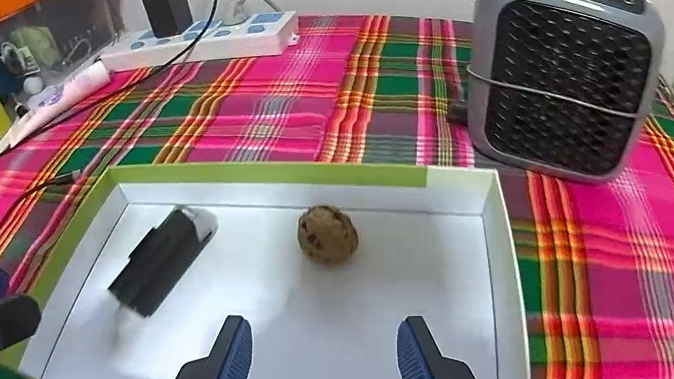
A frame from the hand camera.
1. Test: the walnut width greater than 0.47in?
Yes.
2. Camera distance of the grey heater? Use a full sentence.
The distance from the camera to the grey heater is 6.9in.
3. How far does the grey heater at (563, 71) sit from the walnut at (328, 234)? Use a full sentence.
Between the walnut and the grey heater, the distance is 6.2in.
